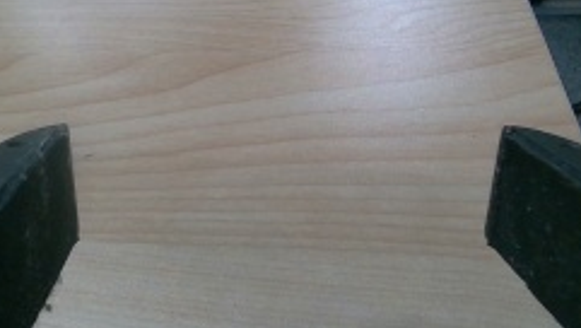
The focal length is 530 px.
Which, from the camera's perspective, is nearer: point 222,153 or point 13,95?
point 222,153

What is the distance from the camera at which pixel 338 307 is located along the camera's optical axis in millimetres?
130

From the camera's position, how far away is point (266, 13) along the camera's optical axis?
0.695 ft

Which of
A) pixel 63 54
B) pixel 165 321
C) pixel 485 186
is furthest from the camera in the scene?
pixel 63 54

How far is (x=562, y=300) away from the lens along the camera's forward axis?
8.3 cm

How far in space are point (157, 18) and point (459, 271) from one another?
0.15 meters

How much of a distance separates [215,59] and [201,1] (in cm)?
4.3

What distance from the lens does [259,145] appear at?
16.5 cm

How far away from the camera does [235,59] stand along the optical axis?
7.62 inches

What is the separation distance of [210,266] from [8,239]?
0.242ft

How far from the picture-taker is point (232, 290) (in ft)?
0.44

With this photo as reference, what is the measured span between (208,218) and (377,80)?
0.08 metres

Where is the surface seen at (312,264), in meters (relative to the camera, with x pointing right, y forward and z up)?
(0.005, 0.138, -0.025)

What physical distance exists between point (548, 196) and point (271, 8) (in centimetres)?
15.5

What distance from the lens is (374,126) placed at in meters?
0.17

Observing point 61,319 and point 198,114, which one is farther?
point 198,114

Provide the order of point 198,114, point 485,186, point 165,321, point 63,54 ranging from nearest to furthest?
point 165,321 < point 485,186 < point 198,114 < point 63,54

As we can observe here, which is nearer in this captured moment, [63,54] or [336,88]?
[336,88]

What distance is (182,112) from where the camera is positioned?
0.579 feet

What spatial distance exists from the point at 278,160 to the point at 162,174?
3.6 cm

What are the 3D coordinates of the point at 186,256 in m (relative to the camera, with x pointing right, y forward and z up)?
(-0.028, 0.141, -0.025)

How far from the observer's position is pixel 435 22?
200mm

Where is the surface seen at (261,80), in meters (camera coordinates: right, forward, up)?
(-0.011, 0.185, 0.030)
